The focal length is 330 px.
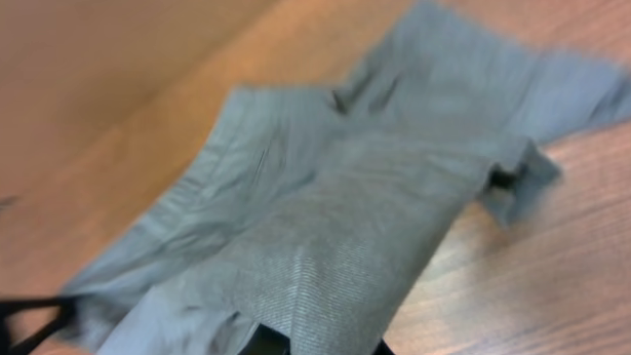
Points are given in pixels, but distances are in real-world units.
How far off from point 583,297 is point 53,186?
0.96m

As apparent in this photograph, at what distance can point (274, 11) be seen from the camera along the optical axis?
1.709 ft

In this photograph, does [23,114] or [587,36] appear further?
[23,114]

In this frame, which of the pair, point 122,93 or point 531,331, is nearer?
point 531,331

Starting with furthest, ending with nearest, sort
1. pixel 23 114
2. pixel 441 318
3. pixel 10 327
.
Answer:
pixel 23 114, pixel 10 327, pixel 441 318

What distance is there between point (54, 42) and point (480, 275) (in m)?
0.61

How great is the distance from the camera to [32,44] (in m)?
0.44

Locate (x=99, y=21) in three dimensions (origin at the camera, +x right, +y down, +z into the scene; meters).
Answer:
(-0.291, -0.211, 0.443)

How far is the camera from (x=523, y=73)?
1.085 feet

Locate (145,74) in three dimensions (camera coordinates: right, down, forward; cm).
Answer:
(-29.2, -17.7, 56.7)

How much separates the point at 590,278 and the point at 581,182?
0.308 ft

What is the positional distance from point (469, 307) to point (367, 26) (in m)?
0.37

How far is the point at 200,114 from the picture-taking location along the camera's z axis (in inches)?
22.38

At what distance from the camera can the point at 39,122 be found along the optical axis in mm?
583

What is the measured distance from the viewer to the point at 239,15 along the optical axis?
0.52 m

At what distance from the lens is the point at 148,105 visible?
0.63 meters

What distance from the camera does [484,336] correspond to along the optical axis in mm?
62

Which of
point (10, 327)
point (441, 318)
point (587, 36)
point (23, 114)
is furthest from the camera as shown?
point (23, 114)

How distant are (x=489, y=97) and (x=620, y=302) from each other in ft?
0.74

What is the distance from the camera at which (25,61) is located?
0.46m

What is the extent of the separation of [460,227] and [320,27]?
0.33 metres

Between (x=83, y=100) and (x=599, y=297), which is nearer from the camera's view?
(x=599, y=297)

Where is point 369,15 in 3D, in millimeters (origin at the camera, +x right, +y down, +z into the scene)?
(74, -220, 449)
